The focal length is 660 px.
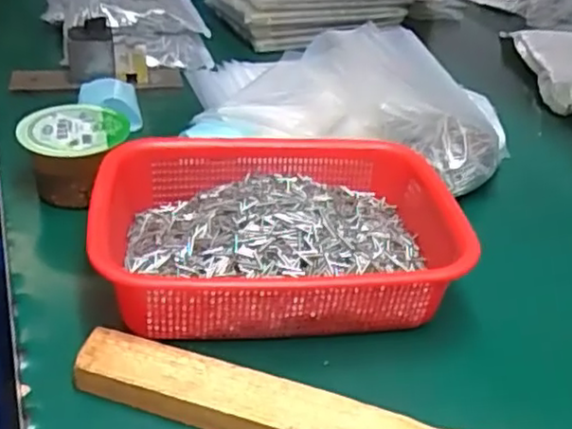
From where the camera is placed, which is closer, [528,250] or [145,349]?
[145,349]

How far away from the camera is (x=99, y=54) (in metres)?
0.812

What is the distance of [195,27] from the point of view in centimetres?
92.7

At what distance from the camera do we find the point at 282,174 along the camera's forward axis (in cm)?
61.4

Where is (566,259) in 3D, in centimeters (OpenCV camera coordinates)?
(25.8, 4.1, 60.8)

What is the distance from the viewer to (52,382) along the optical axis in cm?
44.8

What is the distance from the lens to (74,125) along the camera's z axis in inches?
24.31

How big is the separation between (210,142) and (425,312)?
0.246 meters

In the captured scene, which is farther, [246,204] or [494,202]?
[494,202]

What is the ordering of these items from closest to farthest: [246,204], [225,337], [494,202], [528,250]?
1. [225,337]
2. [246,204]
3. [528,250]
4. [494,202]

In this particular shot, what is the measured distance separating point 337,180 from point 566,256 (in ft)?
0.730

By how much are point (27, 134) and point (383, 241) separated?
33.6 cm

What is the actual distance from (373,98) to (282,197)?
0.649ft

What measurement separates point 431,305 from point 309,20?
63.4cm

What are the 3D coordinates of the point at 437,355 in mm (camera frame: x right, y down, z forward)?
(114, 106, 496)

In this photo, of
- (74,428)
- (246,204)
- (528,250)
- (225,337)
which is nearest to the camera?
(74,428)

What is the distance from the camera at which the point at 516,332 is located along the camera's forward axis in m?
0.516

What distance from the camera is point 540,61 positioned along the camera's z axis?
933 millimetres

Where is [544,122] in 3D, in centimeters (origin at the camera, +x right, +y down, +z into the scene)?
(34.3, -12.2, 88.0)

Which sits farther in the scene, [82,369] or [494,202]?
[494,202]

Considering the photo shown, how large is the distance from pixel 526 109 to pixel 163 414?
73.2 cm

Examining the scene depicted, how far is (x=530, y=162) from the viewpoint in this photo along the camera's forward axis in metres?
0.784

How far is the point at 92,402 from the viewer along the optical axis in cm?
43.7
